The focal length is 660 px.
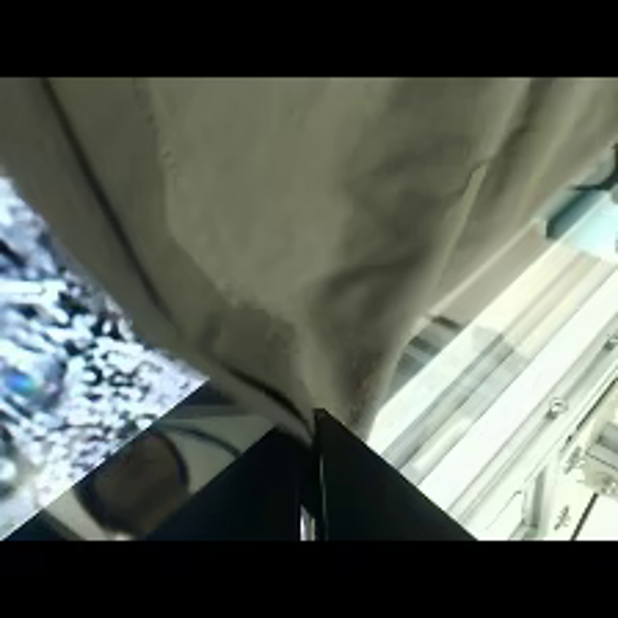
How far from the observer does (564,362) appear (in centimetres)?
37.7

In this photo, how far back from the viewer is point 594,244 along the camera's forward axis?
0.35 meters

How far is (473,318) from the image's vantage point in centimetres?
29.1

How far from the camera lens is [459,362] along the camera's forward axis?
0.30 m

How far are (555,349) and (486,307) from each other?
92 millimetres

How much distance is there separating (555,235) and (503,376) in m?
0.07

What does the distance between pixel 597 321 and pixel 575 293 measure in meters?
0.04

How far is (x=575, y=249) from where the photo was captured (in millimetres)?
337

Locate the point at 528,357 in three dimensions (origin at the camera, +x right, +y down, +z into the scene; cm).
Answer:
(12.5, 2.0, 34.5)

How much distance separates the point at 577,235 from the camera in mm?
333

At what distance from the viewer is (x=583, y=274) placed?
355 mm

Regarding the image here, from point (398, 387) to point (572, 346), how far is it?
15.8 centimetres

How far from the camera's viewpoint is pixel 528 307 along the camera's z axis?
1.066 ft

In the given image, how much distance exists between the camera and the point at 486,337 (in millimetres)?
308

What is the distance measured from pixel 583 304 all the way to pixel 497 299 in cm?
9.7

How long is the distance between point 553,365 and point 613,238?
7.7 centimetres

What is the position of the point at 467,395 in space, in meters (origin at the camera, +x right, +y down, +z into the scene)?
(0.085, 0.036, 0.315)

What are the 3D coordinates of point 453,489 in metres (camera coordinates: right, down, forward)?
(0.086, 0.088, 0.344)
